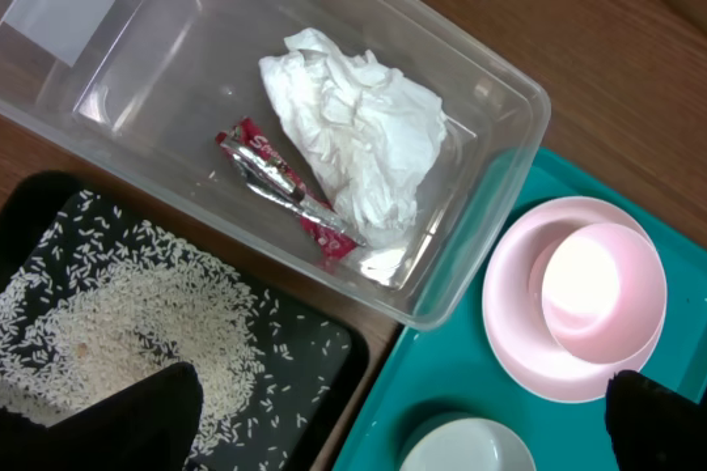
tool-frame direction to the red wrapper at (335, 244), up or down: down
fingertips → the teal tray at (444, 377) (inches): 12
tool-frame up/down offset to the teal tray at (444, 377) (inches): down by 8
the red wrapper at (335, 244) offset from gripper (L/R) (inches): left by 2
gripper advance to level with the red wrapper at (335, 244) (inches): 9
